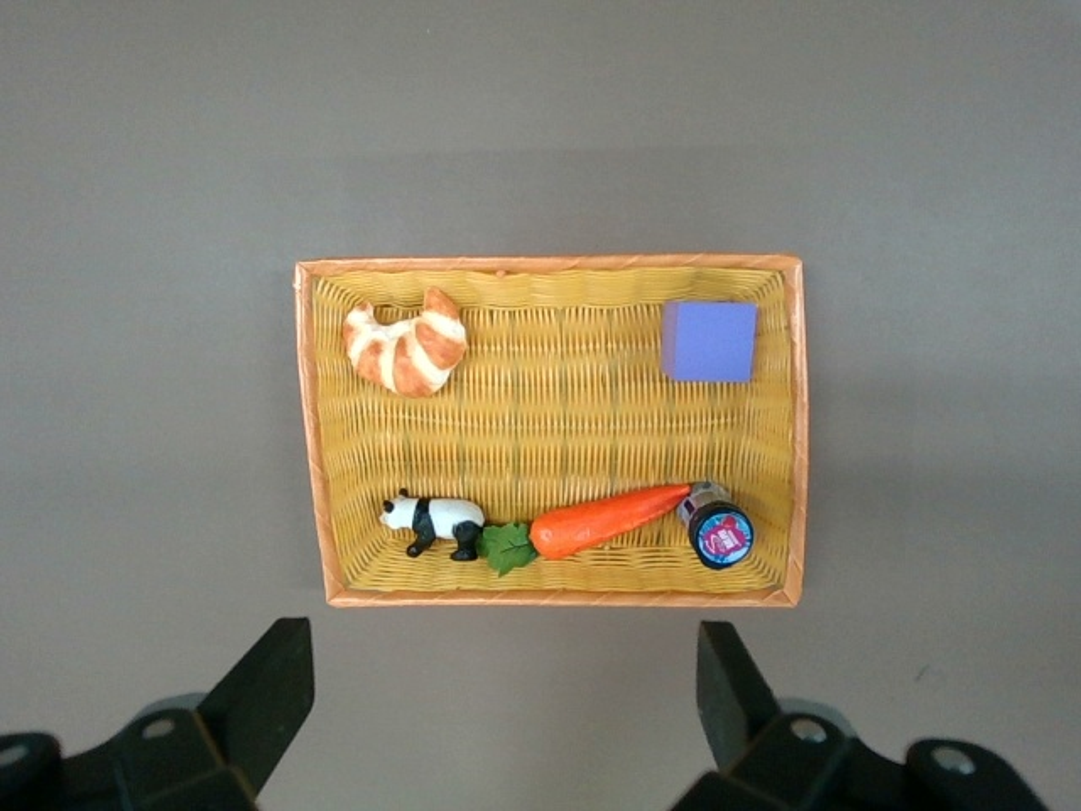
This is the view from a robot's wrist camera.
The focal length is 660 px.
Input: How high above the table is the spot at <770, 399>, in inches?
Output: 1.6
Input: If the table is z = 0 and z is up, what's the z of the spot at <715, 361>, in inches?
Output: 2.7
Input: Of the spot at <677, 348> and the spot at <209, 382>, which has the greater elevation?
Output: spot at <677, 348>
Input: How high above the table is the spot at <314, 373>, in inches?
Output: 2.1
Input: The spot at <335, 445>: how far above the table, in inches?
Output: 1.6
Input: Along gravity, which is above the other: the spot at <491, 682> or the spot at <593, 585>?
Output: spot at <593, 585>
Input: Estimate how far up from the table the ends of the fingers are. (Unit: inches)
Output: 16.6
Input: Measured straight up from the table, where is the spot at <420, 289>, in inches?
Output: 1.2
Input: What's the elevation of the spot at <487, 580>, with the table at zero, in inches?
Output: 1.9
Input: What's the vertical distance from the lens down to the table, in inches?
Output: 22.7
